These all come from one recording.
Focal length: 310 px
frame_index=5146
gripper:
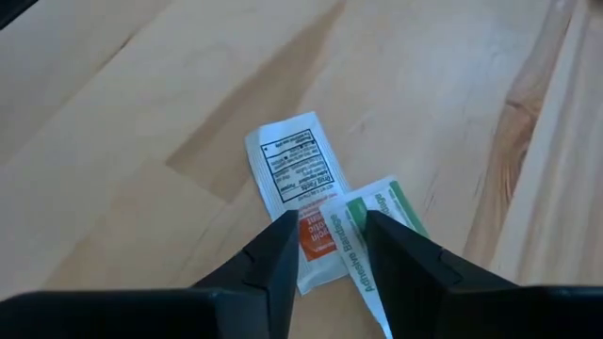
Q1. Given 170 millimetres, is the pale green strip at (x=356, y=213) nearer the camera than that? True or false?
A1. True

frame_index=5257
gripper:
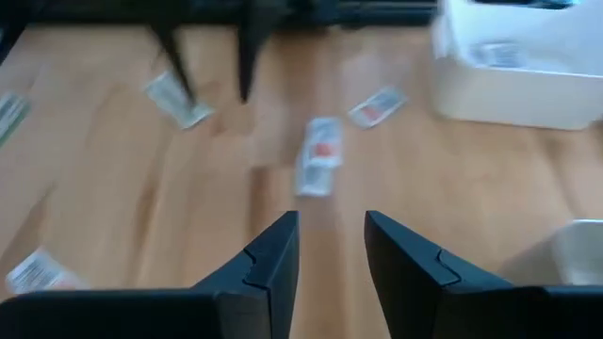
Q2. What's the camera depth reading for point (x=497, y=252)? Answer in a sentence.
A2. It's 274 millimetres away.

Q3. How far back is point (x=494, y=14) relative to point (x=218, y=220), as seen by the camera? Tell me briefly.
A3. About 81 millimetres further away.

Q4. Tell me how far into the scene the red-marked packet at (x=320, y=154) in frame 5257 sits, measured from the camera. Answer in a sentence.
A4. Its depth is about 316 millimetres.

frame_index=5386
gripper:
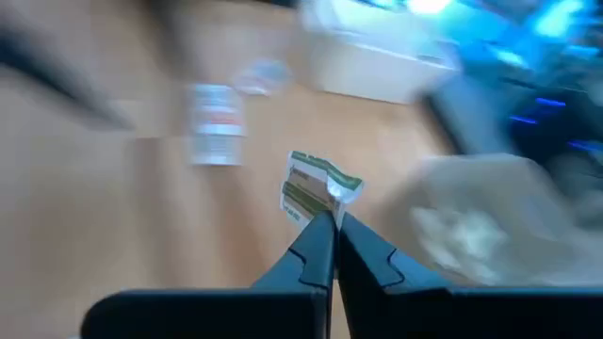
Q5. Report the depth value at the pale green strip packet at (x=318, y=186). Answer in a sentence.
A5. It's about 117 millimetres away.

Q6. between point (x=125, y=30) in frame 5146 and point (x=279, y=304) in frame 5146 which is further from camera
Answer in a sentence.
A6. I think point (x=125, y=30) in frame 5146.

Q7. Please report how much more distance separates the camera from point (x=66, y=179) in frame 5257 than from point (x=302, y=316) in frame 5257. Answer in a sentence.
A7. Point (x=66, y=179) in frame 5257 sits 56 millimetres further back.

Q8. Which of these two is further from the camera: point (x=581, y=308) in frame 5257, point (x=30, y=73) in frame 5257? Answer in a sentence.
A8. Point (x=30, y=73) in frame 5257 lies farther out.

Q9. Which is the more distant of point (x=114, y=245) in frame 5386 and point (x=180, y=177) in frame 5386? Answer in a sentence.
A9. Point (x=180, y=177) in frame 5386 is further away.

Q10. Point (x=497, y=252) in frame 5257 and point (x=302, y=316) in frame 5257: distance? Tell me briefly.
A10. Best guess: 183 millimetres.

